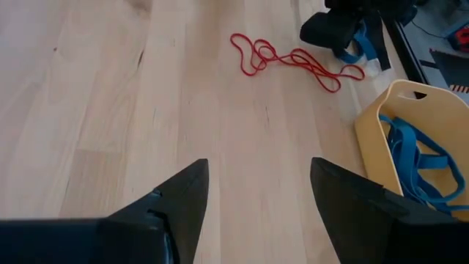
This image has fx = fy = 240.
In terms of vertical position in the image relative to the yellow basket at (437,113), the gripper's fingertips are further down.
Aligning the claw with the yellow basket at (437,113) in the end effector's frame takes 11.3 inches to the right and 1.7 inches down.
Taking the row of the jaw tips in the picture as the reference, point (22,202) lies below it.
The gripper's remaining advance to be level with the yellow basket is 9.3 inches.
